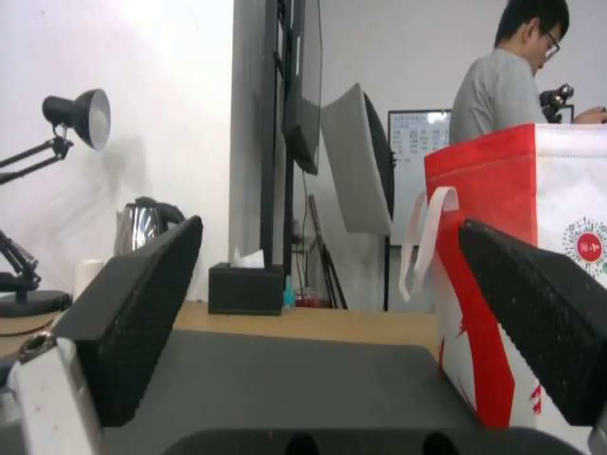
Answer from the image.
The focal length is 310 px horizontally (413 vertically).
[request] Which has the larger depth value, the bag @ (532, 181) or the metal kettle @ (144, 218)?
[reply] the metal kettle
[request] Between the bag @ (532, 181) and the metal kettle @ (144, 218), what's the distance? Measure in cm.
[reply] 86.7 centimetres
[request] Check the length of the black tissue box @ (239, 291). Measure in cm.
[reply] 20.0 centimetres
